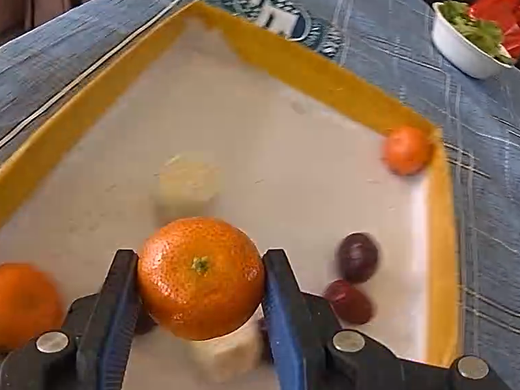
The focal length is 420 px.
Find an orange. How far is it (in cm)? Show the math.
Location: (201, 270)
Endpoints: (138, 278), (264, 278)
Size in pixels = 264 - 138 = 126 px
Real size: about 3.2 cm
Depth = focal length * real size / size in pixels = 420 * 3.2 / 126 = 10.7 cm
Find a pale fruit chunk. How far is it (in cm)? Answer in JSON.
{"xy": [228, 356], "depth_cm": 15.7}
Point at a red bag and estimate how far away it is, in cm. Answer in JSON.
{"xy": [519, 20], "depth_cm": 88.3}
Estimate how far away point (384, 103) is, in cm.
31.5
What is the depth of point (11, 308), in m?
0.136
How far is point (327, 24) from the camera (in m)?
0.455
